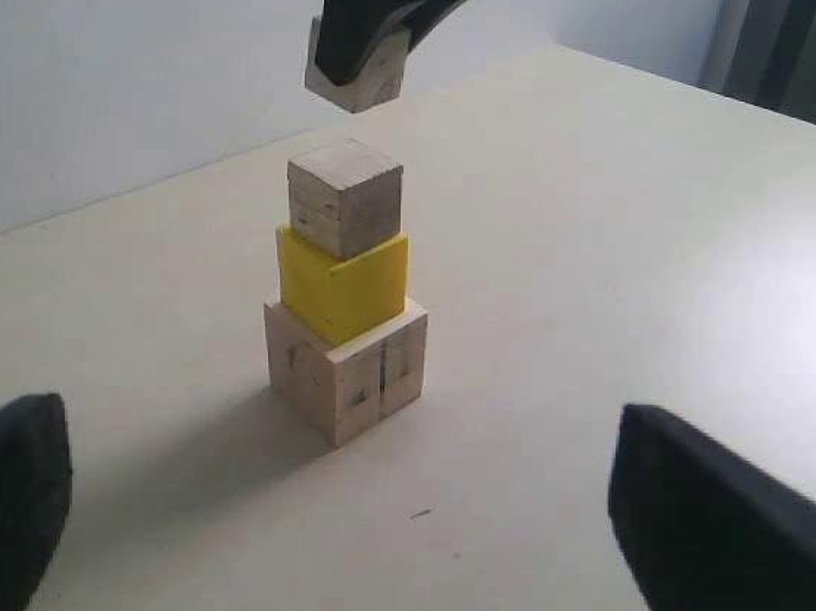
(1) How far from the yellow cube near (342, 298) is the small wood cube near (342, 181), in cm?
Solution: 7.2 cm.
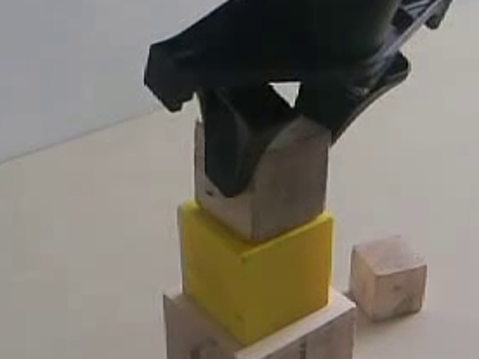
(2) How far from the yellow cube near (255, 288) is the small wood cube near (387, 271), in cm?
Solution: 16.2 cm.
